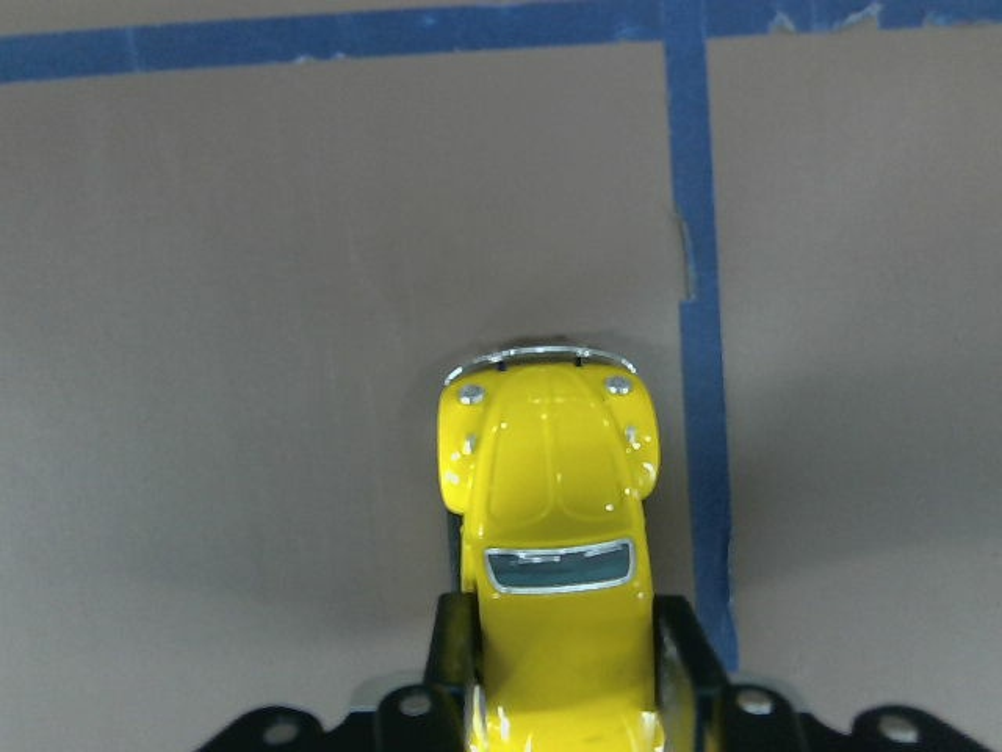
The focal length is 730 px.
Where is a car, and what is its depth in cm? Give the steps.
Position in the image: (548, 426)
Opposite edges: (460, 549), (646, 547)
Size in the image = sqrt((646 - 460)^2 + (549 - 547)^2) = 186 px
True size: about 3.7 cm
Distance from the camera = focal length * true size / size in the image = 730 * 3.7 / 186 = 14.5 cm
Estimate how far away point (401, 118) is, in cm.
16.4
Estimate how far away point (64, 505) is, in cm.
16.7
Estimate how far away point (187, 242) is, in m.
0.16
